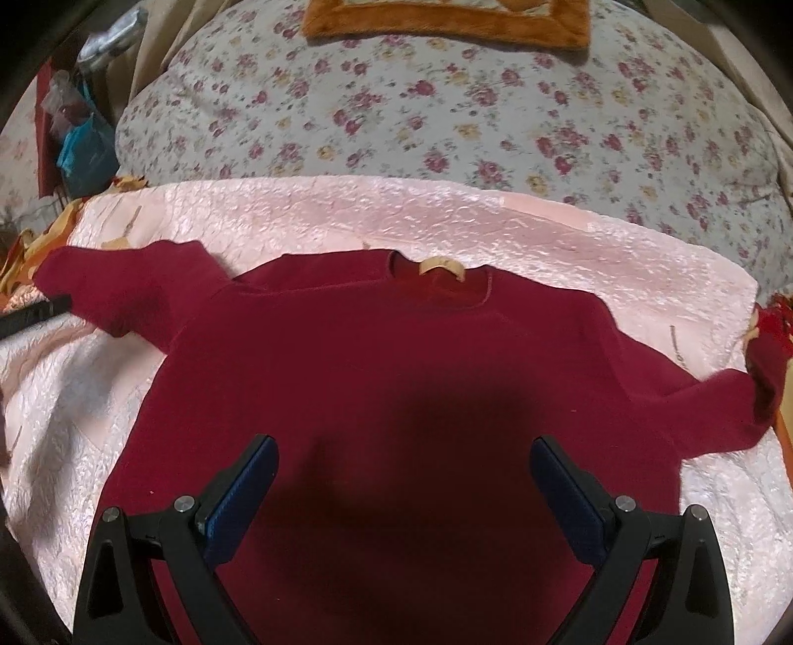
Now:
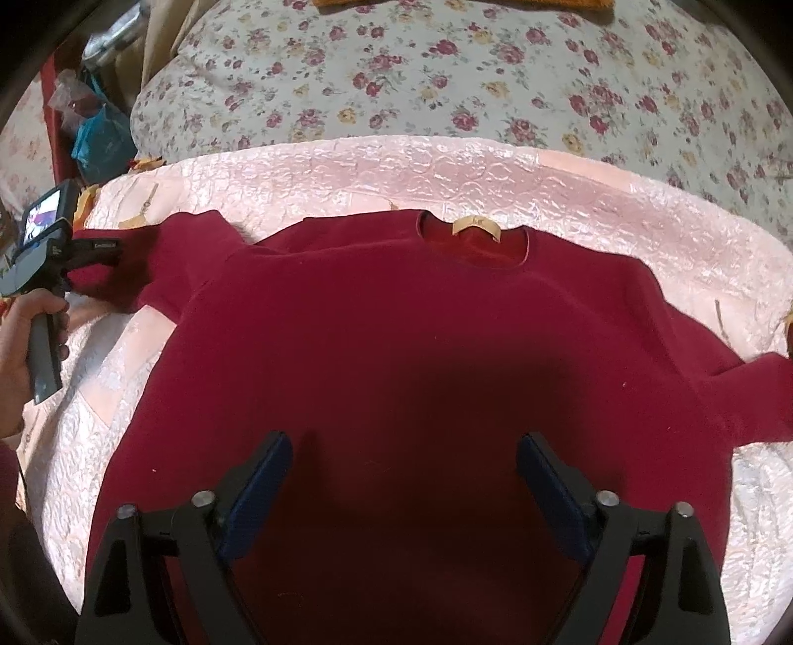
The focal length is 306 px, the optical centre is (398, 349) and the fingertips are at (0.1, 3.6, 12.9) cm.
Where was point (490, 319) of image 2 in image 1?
[452, 357]
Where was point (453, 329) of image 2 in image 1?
[420, 366]
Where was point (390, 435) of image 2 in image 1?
[365, 457]
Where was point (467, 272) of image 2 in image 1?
[432, 311]
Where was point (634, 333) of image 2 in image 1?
[584, 363]
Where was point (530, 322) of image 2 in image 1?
[487, 359]
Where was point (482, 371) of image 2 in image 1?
[445, 402]
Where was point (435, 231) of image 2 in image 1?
[404, 271]
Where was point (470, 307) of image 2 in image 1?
[434, 347]
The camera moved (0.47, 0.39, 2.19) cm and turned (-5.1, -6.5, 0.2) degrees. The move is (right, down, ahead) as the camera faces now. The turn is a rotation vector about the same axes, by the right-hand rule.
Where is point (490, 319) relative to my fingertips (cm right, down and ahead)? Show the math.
Same point in image 1: (452, 357)
Lens distortion: small
Corrected for the turn = (452, 357) rotated by (5.1, 6.5, -0.2) degrees = (489, 329)
Parallax in y = 329 - 319 = 10 px
Pixels from centre = 329 - 349 = -20 px
Depth = (focal length * move down - pixels from centre * move ahead) / parallax = (306 * 0.39 - (-20) * 2.19) / 10 = (119.34 - (-43.8)) / 10 = 163.14 / 10 = 16.3 cm
Right of the camera ~ 5.1 cm
Down from the camera ~ -1.7 cm
Offset = (right, down, depth) - fingertips = (5.1, -1.7, 16.3) - (0.1, 3.6, 12.9) = (5.0, -5.3, 3.4) cm
Between the fingers? no
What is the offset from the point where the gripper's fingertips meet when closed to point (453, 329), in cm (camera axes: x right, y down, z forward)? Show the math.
Same point in image 1: (420, 366)
Lens distortion: too large to triangulate
Depth ~ 16.0 cm
Right of the camera = (x - centre x) * depth / focal length = (453 - 398) * 16.0 / 306 = 2.9 cm
Down from the camera = (y - centre y) * depth / focal length = (329 - 349) * 16.0 / 306 = -1.0 cm
Offset = (right, down, depth) - fingertips = (2.9, -1.0, 16.0) - (0.1, 3.6, 12.9) = (2.8, -4.6, 3.1) cm
Between the fingers? no
